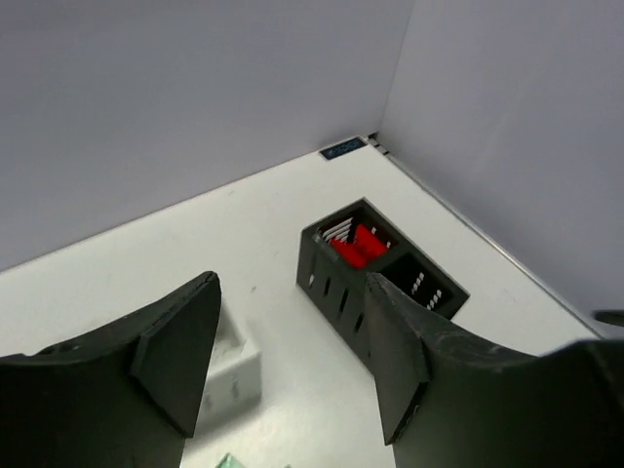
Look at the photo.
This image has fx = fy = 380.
Question: How far off are the gripper fingertips from the black box @ (332,283)?
Answer: Around 33.3 centimetres.

